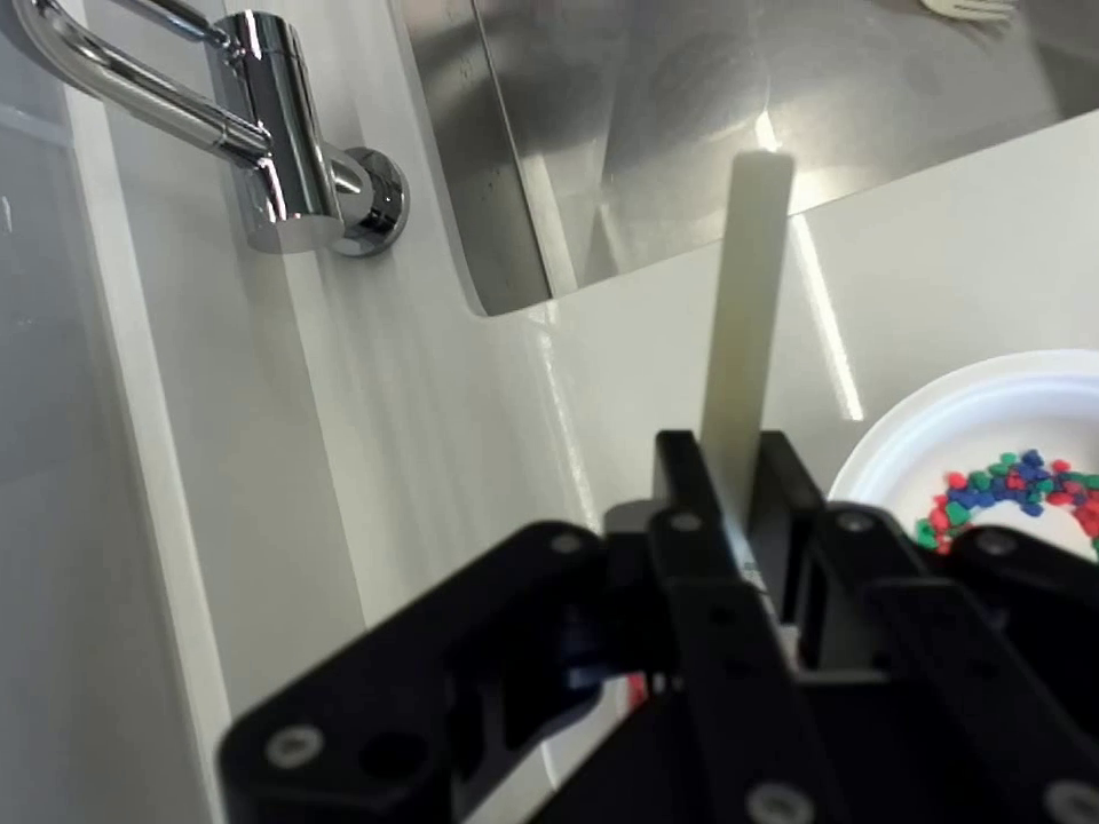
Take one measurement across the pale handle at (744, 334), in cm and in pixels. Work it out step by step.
True size ~ 1.1 cm
Endpoints: (709, 330), (773, 338)
Size in pixels = sqrt((773 - 709)**2 + (338 - 330)**2) = 64 px
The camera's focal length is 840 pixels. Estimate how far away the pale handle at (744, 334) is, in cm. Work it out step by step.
Distance = focal length * true size / size in pixels = 840 * 1.1 / 64 = 14.4 cm
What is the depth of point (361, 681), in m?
0.09
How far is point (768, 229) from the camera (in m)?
0.15
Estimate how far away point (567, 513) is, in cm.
38.9
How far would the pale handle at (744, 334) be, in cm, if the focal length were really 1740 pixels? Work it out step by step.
Distance = focal length * true size / size in pixels = 1740 * 1.1 / 64 = 29.9 cm
